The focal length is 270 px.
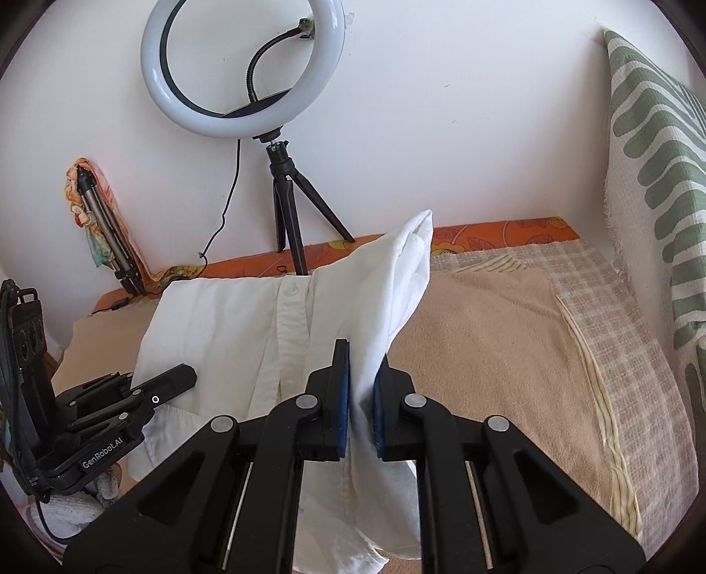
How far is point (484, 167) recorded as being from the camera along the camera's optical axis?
35.0 centimetres

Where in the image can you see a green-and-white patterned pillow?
(652, 176)

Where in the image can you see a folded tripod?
(105, 233)

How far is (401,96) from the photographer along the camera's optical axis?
0.294 meters

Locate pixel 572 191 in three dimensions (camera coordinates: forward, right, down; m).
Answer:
(0.352, 0.389, -0.158)

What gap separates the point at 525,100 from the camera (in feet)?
0.888

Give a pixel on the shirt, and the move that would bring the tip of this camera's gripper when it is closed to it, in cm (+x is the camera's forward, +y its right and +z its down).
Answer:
(247, 335), offset (5.2, -7.6, 0.2)

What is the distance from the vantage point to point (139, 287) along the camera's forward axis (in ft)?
1.480

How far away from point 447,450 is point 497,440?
1.5 cm

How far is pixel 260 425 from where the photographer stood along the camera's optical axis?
66 millimetres

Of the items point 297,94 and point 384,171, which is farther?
point 384,171

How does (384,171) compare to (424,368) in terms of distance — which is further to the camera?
(384,171)

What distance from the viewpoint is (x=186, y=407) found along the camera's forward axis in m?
0.156

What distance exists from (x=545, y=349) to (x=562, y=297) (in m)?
0.089

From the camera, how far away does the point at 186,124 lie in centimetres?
25.3

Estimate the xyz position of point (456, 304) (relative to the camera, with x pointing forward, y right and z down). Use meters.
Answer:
(0.288, 0.114, 0.027)

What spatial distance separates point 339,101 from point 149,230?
42.8 centimetres

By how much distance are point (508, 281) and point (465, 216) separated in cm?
15.3

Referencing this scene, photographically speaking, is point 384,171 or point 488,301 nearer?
point 488,301

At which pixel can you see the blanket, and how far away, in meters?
(485, 353), 0.235 meters

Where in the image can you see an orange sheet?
(507, 232)

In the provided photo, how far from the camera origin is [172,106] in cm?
23.1
